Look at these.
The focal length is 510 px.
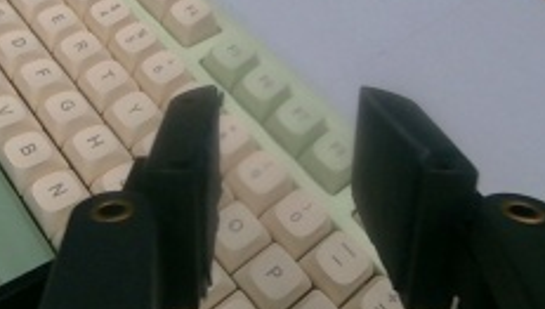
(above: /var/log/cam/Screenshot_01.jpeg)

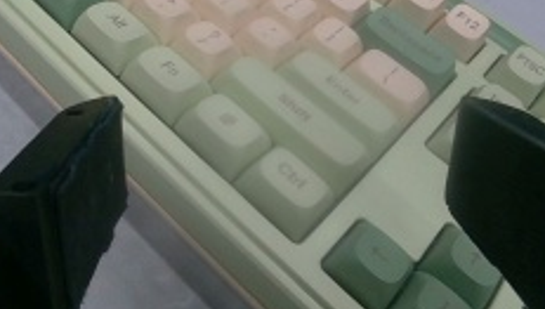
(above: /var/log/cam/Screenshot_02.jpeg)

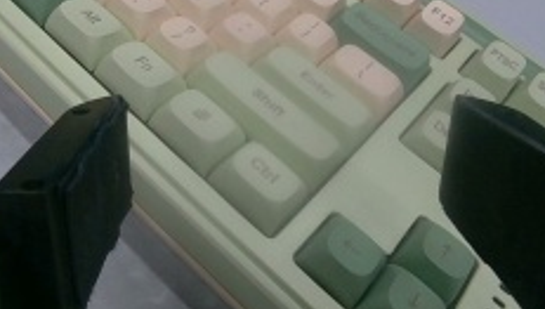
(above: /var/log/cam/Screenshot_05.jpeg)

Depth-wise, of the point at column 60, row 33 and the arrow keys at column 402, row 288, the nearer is the arrow keys at column 402, row 288.
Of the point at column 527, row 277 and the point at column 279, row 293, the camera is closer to the point at column 527, row 277.
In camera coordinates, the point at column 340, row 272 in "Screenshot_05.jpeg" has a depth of 13cm.
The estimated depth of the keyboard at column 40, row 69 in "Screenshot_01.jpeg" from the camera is 18cm.
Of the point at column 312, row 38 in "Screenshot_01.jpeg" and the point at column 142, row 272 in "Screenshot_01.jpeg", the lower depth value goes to the point at column 142, row 272 in "Screenshot_01.jpeg".
